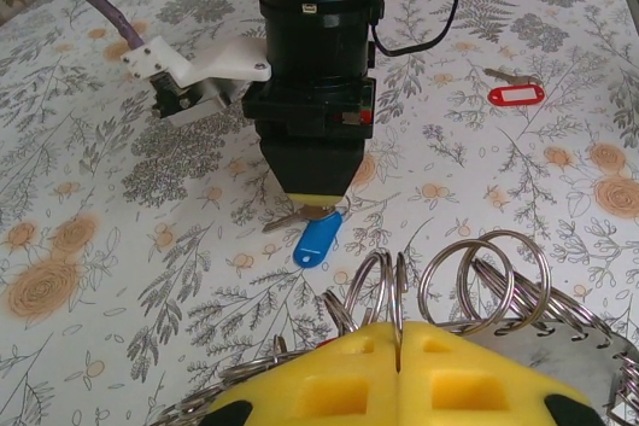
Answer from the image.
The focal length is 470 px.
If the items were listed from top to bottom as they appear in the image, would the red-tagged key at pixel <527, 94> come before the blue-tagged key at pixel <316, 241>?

yes

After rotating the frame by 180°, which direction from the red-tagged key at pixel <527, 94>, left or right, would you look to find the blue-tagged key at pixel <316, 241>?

right

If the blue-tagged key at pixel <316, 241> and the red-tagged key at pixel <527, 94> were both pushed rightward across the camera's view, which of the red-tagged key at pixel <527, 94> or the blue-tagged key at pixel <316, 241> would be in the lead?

the red-tagged key

